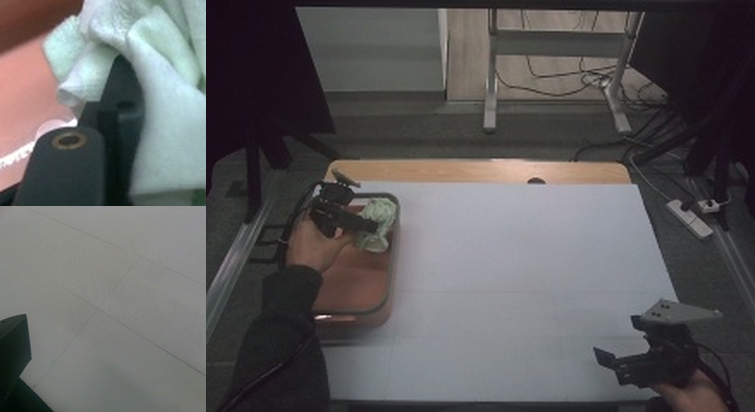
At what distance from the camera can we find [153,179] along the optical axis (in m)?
0.083

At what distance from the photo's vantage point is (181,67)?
3.64 inches

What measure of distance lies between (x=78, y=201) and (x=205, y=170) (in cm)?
3.1

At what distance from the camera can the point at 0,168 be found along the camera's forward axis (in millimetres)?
174

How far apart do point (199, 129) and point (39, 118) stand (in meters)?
0.104

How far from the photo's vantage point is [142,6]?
9.9 centimetres

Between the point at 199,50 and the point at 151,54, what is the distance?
1.1cm

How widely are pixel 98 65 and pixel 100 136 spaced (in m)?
0.028

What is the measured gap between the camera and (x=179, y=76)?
0.091 metres

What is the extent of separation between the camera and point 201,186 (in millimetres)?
83

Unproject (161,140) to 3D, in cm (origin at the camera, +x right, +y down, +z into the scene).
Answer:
(1.2, 0.8, 8.4)

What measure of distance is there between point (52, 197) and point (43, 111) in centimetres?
11.3

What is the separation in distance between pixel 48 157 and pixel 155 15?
0.043 meters

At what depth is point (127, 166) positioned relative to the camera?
0.086m

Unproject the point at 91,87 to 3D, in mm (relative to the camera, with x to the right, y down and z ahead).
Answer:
(-2, -4, 104)

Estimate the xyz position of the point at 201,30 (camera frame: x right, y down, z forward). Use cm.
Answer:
(2.3, -1.7, 9.0)

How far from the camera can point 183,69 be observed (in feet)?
0.303

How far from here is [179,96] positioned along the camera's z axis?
0.087 m
